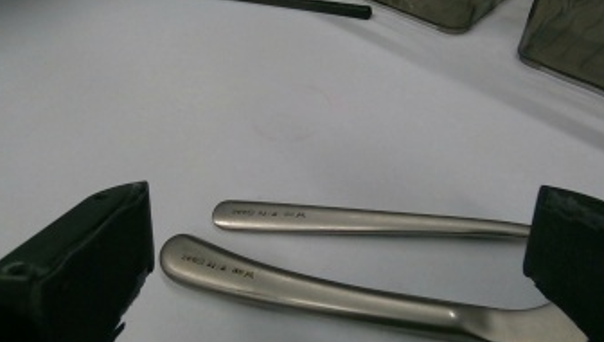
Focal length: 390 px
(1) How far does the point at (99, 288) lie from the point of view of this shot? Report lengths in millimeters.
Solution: 63 millimeters
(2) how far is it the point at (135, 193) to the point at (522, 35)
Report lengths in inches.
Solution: 7.4 inches
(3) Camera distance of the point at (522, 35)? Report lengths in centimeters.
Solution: 18.5 centimeters
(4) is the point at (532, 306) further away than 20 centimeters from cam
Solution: no
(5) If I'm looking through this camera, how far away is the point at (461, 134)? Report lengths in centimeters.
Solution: 16.9 centimeters
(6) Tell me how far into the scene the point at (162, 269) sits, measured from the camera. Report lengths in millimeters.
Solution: 144 millimeters
